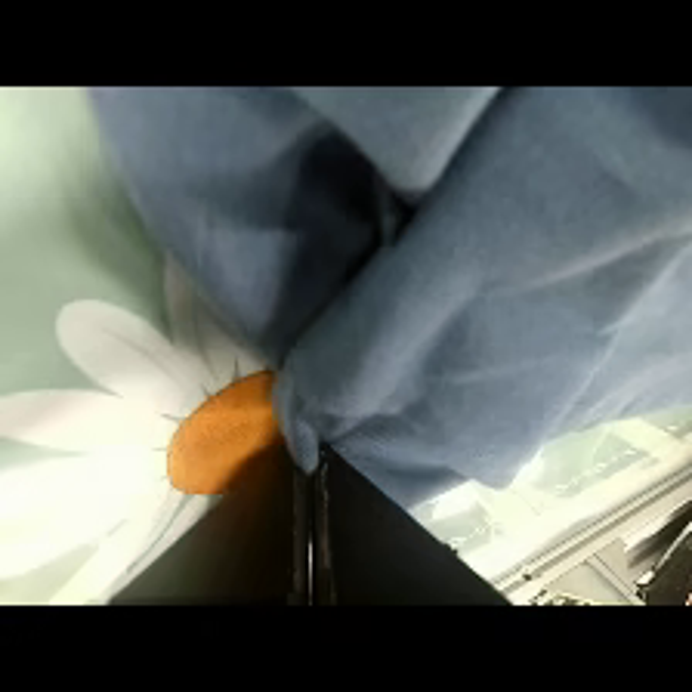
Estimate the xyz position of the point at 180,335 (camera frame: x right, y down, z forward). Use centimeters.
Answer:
(-2.7, -0.4, 14.1)

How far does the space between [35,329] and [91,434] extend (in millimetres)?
30

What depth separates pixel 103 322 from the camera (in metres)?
0.13

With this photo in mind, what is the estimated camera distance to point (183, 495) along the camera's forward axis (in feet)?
0.57

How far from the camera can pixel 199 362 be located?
14.9cm

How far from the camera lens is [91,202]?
4.45 inches

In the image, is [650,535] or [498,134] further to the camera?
[650,535]

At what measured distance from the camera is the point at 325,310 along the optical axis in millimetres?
151

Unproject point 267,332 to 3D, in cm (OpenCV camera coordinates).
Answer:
(-1.1, -0.5, 15.0)

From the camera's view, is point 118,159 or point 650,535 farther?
point 650,535

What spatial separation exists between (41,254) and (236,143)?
3.4cm

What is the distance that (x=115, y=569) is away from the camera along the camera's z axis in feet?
0.58

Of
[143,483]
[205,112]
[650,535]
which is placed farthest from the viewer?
[650,535]

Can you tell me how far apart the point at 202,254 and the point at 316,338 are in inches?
1.33

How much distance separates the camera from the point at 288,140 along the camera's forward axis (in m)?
0.12

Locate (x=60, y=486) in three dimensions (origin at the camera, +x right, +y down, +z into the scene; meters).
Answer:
(-0.052, 0.026, 0.148)

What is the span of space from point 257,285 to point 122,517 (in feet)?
0.21

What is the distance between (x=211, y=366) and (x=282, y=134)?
0.177 ft

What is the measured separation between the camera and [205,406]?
0.16 m

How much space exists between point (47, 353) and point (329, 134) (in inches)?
2.35

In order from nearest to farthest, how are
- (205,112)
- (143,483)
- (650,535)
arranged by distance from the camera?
(205,112), (143,483), (650,535)

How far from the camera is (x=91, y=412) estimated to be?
0.459ft

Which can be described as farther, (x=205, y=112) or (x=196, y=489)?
(x=196, y=489)
